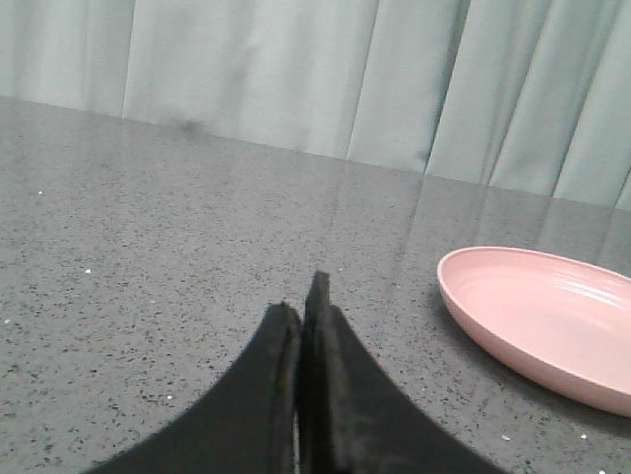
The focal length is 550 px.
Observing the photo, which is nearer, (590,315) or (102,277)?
(102,277)

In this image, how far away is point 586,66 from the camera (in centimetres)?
74.6

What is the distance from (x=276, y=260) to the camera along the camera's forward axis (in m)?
0.417

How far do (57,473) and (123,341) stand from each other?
8.9 cm

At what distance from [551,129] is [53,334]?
2.315 feet

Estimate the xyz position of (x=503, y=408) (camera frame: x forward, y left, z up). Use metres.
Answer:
(0.295, -0.098, -0.089)

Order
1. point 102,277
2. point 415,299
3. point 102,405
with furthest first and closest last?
point 415,299, point 102,277, point 102,405

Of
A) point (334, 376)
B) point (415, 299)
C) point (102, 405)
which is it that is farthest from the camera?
point (415, 299)

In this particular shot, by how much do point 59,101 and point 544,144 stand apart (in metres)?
0.680

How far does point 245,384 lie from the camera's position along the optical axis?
0.277 ft

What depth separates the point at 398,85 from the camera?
0.748 meters

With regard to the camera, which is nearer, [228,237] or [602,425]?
[602,425]

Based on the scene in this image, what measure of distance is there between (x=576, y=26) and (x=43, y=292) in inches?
27.91

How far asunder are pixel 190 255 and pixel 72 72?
1.585ft

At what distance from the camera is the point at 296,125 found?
772 mm

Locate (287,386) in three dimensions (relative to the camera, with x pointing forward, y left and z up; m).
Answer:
(0.094, 0.005, -0.025)

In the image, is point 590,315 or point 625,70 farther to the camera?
point 625,70

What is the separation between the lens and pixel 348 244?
0.476m

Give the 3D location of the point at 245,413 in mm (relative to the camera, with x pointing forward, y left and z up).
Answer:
(75, 9, -24)

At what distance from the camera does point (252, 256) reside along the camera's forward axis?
41.8 cm

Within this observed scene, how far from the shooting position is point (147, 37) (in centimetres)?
72.9

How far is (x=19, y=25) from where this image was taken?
0.720 metres

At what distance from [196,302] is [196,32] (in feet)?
1.656
